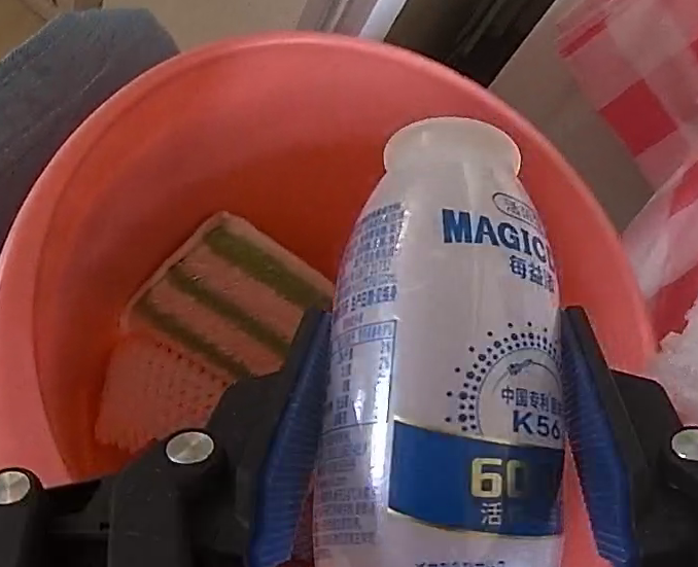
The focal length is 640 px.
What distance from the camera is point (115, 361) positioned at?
0.324m

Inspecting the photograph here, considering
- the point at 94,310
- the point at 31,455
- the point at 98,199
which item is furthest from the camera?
the point at 94,310

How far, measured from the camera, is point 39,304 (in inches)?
5.60

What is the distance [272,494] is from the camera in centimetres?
8.1

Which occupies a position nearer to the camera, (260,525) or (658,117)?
(260,525)

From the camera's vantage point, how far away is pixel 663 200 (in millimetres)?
363

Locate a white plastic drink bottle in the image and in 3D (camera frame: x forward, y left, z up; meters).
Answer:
(437, 392), at (0.092, -0.012, -0.016)

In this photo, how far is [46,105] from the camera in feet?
0.642

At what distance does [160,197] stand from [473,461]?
0.189m

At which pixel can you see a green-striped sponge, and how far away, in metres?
(221, 297), 0.308 metres

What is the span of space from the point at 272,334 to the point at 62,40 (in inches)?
6.89

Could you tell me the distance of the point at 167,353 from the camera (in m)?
0.323

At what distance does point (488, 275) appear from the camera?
10.1 cm

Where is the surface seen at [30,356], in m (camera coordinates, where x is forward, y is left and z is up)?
(0.133, 0.073, -0.019)

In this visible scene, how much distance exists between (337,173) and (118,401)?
0.163 meters

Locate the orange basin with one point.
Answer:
(161,164)

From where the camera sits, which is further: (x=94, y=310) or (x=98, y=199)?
(x=94, y=310)

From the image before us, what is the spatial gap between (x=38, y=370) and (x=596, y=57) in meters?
0.505

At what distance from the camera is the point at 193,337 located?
0.320 metres

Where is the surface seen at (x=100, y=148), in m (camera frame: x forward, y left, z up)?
(0.165, 0.070, 0.035)
